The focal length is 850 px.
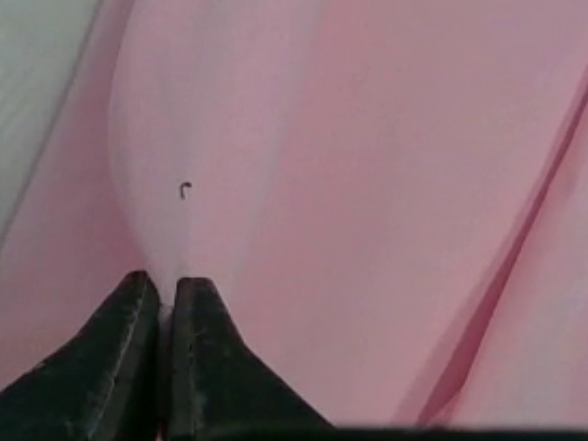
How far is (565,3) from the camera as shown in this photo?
31.0cm

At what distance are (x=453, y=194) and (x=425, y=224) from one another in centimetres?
1.5

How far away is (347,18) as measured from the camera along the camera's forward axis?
271 mm

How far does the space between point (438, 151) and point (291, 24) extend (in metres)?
0.07

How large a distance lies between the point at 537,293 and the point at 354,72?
103 mm

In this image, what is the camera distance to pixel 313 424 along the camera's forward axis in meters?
0.08

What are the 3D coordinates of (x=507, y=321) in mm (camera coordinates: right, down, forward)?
(72, 35, 299)

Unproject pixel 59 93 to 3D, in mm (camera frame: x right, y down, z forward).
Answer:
(-66, -36, 230)

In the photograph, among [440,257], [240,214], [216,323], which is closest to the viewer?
[216,323]

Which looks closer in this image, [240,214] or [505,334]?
[240,214]

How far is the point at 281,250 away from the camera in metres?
0.26

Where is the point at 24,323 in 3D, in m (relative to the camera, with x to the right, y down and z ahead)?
(-0.074, 0.028, 0.225)

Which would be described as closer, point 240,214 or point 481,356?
point 240,214

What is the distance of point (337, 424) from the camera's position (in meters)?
0.08

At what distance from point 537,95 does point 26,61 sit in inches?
6.96

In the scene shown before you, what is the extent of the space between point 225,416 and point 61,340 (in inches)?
6.13

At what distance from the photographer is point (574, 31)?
312 millimetres

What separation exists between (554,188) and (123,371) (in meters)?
0.24

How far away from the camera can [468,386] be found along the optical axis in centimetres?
29.1

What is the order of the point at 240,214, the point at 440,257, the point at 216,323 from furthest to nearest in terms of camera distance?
1. the point at 440,257
2. the point at 240,214
3. the point at 216,323

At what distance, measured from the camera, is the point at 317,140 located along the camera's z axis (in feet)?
0.87

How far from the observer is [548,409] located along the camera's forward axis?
1.005 feet
